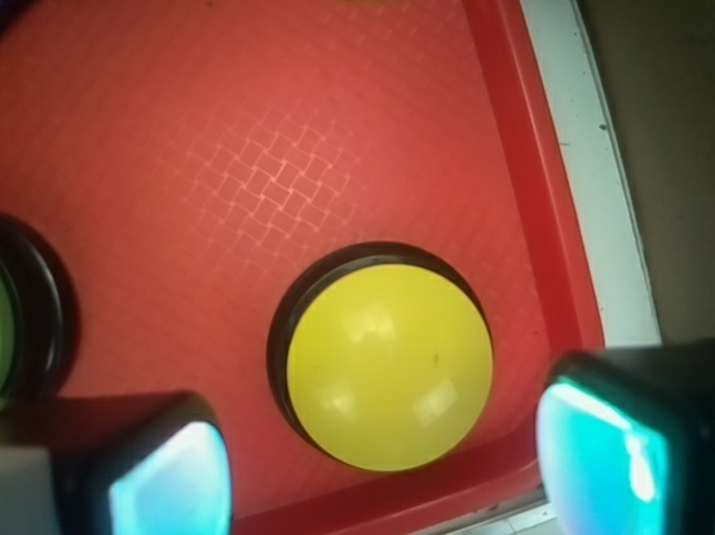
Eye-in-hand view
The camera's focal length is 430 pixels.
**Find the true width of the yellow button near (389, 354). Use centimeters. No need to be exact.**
Around 7 cm across.

